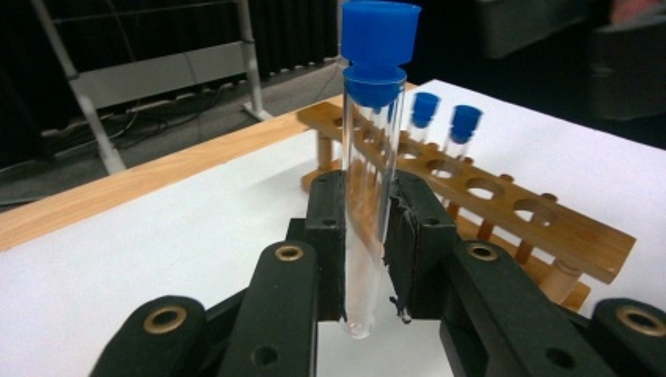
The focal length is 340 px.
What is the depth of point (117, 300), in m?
0.244
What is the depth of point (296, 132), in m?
0.491
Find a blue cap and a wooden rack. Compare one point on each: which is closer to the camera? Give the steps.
Blue cap: pixel (465, 113), depth ≈ 20.2 cm
Wooden rack: pixel (588, 247), depth ≈ 17.0 cm
Compare the depths: 17.0 < 20.2
Closer: wooden rack
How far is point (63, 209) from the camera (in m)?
0.356
